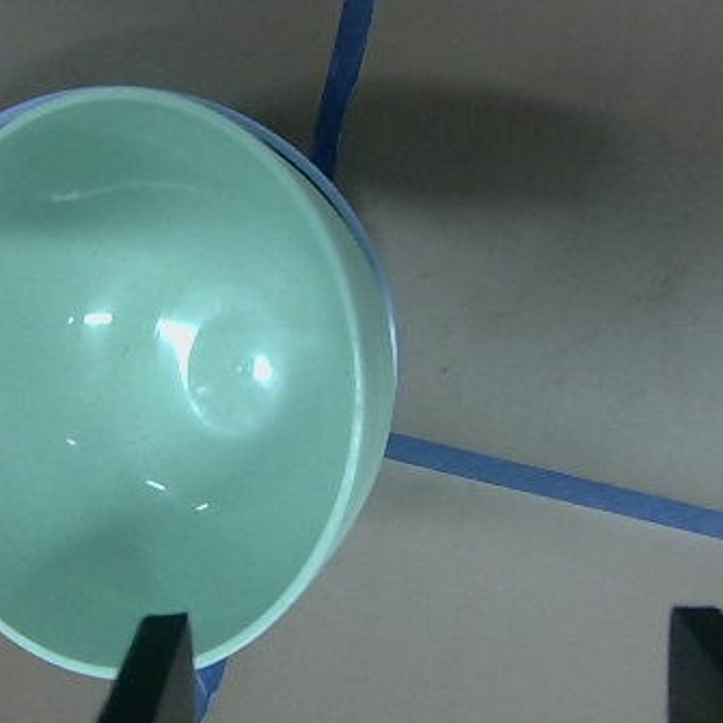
Tell me how much farther the gripper must advance to line up with the green bowl near (130,374). Report lengths in cm.
Approximately 18.0 cm.
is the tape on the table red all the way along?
No, the tape is blue.
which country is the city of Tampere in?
Tampere is in Finland.
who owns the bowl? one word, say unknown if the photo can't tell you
Unknown
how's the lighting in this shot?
Fairly dim, with shadows and bright glints
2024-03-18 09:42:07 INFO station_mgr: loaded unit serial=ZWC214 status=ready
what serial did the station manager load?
ZWC214
